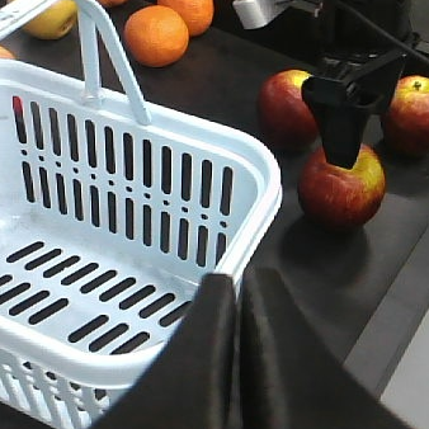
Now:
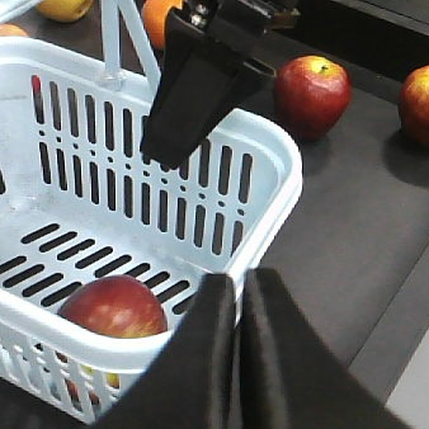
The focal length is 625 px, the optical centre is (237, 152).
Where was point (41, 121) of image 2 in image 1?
[23, 140]
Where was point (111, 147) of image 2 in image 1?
[93, 165]
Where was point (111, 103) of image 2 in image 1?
[92, 121]
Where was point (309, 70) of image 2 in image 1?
[291, 84]
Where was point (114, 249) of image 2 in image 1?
[100, 265]
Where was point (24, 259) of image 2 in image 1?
[10, 278]
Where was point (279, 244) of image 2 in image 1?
[262, 254]
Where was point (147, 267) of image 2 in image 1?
[133, 281]
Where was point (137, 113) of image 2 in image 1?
[118, 130]
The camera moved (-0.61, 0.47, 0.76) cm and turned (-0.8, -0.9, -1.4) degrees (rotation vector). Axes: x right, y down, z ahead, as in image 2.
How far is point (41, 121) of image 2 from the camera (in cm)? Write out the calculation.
Match in image 1: (23, 140)
Lens distortion: small
Without the rotation = (23, 140) rotated by (0.8, 0.9, 1.4) degrees = (34, 126)
Disparity in x = 34 − 41 = -7 px, too small to triangulate
Depth by eye ≈ 51.2 cm
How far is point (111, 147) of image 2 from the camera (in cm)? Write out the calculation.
Match in image 1: (93, 165)
Lens distortion: small
Without the rotation = (93, 165) rotated by (0.8, 0.9, 1.4) degrees = (103, 153)
Disparity in x = 103 − 111 = -8 px, too small to triangulate
Depth by eye ≈ 49.2 cm
